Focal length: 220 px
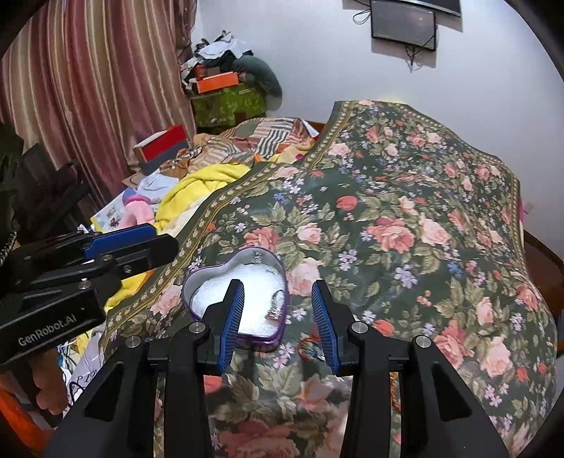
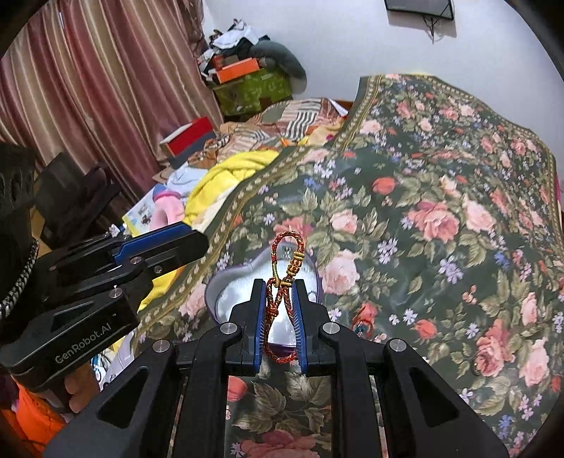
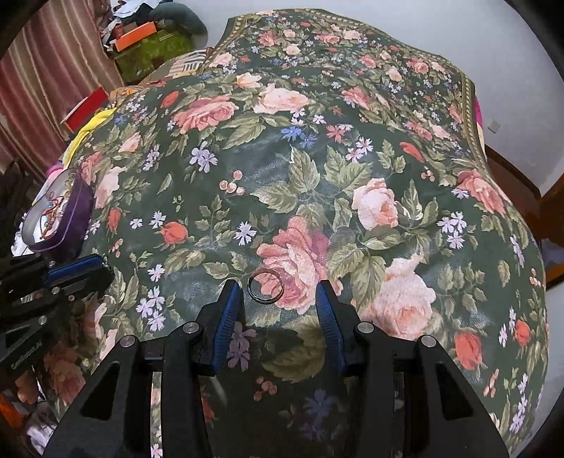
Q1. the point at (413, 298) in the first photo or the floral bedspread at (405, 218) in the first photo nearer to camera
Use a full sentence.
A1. Between the point at (413, 298) in the first photo and the floral bedspread at (405, 218) in the first photo, the lens is nearest to the point at (413, 298) in the first photo.

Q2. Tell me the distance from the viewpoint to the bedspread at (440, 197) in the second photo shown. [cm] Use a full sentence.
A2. The camera sees the bedspread at (440, 197) in the second photo shown at a depth of 20 cm.

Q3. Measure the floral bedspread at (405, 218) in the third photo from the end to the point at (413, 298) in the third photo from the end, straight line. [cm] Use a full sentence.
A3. The straight-line distance between the floral bedspread at (405, 218) in the third photo from the end and the point at (413, 298) in the third photo from the end is 11 cm.

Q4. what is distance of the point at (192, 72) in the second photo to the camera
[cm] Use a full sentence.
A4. Looking through the camera, the point at (192, 72) in the second photo is about 128 cm away.

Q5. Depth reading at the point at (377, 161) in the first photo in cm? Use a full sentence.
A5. The point at (377, 161) in the first photo lies at roughly 51 cm from the camera.

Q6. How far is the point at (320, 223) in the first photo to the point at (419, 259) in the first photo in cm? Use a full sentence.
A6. Going straight from the point at (320, 223) in the first photo to the point at (419, 259) in the first photo covers 14 cm.

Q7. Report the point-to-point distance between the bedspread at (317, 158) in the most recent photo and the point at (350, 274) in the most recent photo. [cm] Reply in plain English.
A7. Straight-line distance, the bedspread at (317, 158) in the most recent photo to the point at (350, 274) in the most recent photo: 8 cm.

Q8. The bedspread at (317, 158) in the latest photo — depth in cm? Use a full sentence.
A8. The bedspread at (317, 158) in the latest photo sits 14 cm from the camera.

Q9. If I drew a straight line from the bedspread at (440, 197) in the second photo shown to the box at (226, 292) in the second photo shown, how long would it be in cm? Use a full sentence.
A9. distance from the bedspread at (440, 197) in the second photo shown to the box at (226, 292) in the second photo shown is roughly 26 cm

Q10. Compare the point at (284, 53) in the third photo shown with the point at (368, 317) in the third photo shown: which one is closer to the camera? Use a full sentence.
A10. Comparing the point at (284, 53) in the third photo shown and the point at (368, 317) in the third photo shown, the smaller distance from the camera belongs to the point at (368, 317) in the third photo shown.

